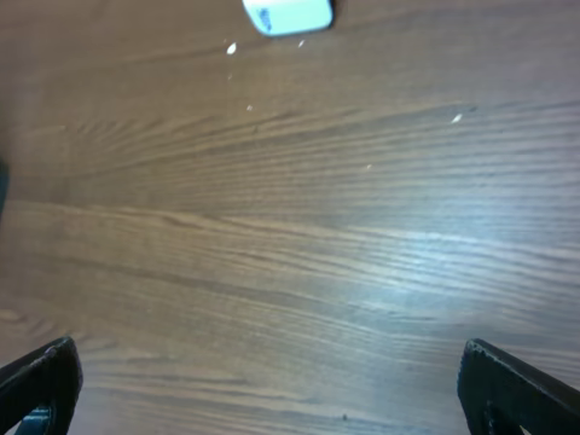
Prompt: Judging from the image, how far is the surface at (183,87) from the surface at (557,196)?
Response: Around 16.3 in.

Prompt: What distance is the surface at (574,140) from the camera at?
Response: Roughly 12.7 in.

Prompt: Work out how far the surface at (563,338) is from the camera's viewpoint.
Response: Roughly 12.0 in.

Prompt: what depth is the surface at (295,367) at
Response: Around 14.8 in.

